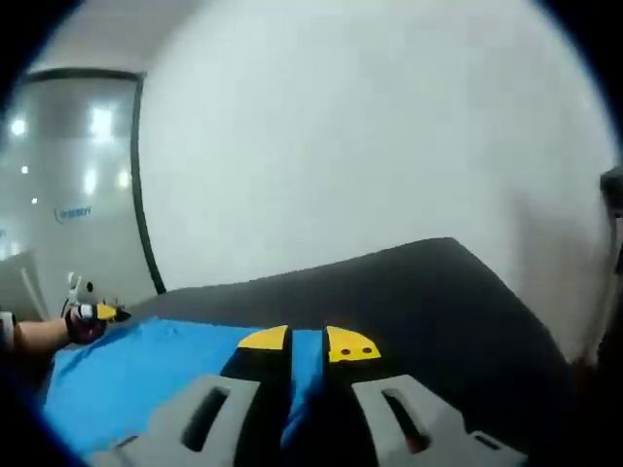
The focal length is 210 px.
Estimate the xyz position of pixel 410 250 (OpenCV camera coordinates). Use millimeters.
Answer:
(175, 31, 331)

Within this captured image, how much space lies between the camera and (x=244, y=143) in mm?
517

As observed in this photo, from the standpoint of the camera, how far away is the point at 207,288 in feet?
2.061

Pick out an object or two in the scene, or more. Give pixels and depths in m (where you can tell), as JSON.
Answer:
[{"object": "black table", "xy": [428, 292], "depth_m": 0.173}, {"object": "blue cloth", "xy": [146, 365]}]

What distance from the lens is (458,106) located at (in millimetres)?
288

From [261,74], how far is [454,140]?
0.538 meters

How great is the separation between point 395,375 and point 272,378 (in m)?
0.046

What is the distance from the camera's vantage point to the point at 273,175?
501 mm

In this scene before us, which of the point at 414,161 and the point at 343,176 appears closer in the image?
the point at 414,161

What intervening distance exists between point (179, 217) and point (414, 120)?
84.7cm

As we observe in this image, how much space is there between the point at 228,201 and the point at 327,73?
1.493 feet

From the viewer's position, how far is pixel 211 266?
669mm

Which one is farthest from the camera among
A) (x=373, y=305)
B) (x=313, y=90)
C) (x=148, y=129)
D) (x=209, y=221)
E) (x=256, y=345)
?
(x=148, y=129)

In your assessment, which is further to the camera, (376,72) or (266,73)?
(266,73)

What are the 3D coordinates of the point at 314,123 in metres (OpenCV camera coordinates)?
(0.009, -0.257, 0.432)

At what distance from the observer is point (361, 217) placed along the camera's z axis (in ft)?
1.430

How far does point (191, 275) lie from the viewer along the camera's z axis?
0.746 metres

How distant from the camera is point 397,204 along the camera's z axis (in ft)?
1.309
